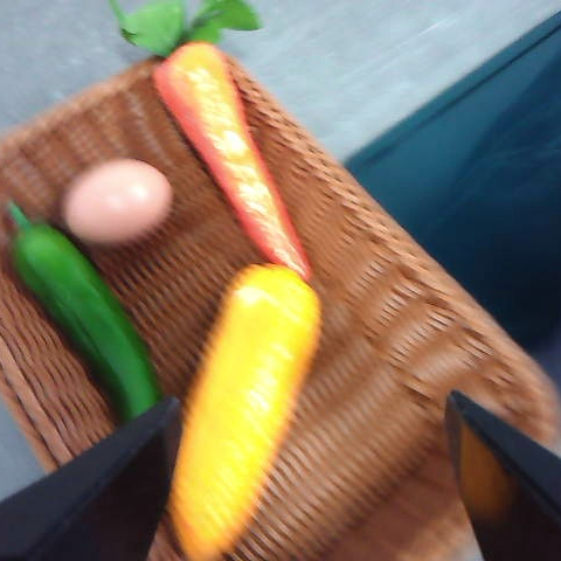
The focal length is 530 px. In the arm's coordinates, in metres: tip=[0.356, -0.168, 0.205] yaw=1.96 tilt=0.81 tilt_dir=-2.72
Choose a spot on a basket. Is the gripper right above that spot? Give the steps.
Basket: pixel (400, 351)
Where the gripper would land: (332, 480)
Offset right in the image ≈ 0.040 m
Offset up in the image ≈ 0.065 m
Image right, in the arm's axes = (cos(yaw), sin(yaw)) = (cos(1.96), sin(1.96)) = (-0.379, 0.925)
Image up, in the arm's axes = (-sin(yaw), cos(yaw)) = (-0.925, -0.379)
Move = offset right · image right + offset up · image up = 0.040 · (-0.379, 0.925) + 0.065 · (-0.925, -0.379) = (-0.075, 0.012) m
Target = tip + move = (0.356, -0.168) + (-0.075, 0.012) = (0.281, -0.156) m
Length of the move = √((-0.075)² + 0.012²) = 0.076 m
Lined up (within 0.02 m)? 0.076 ≥ 0.02, so no
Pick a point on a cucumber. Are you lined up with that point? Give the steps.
Cucumber: pixel (83, 309)
Where the gripper would land: (332, 480)
Offset right in the image ≈ -0.126 m
Offset up in the image ≈ 0.082 m
Image right, in the arm's axes = (cos(yaw), sin(yaw)) = (cos(1.96), sin(1.96)) = (-0.379, 0.925)
Image up, in the arm's axes = (-sin(yaw), cos(yaw)) = (-0.925, -0.379)
Move = offset right · image right + offset up · image up = -0.126 · (-0.379, 0.925) + 0.082 · (-0.925, -0.379) = (-0.028, -0.148) m
Target = tip + move = (0.356, -0.168) + (-0.028, -0.148) = (0.328, -0.316) m
Length of the move = √((-0.028)² + (-0.148)²) = 0.151 m
Lined up (within 0.02 m)? 0.151 ≥ 0.02, so no
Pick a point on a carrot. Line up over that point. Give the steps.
Carrot: pixel (229, 146)
Where the gripper would land: (332, 480)
Offset right in the image ≈ -0.051 m
Offset up in the image ≈ 0.167 m
Image right, in the arm's axes = (cos(yaw), sin(yaw)) = (cos(1.96), sin(1.96)) = (-0.379, 0.925)
Image up, in the arm's axes = (-sin(yaw), cos(yaw)) = (-0.925, -0.379)
Move = offset right · image right + offset up · image up = -0.051 · (-0.379, 0.925) + 0.167 · (-0.925, -0.379) = (-0.135, -0.110) m
Target = tip + move = (0.356, -0.168) + (-0.135, -0.110) = (0.221, -0.278) m
Length of the move = √((-0.135)² + (-0.110)²) = 0.174 m
Lined up before moving (within 0.02 m)? 0.174 ≥ 0.02, so no
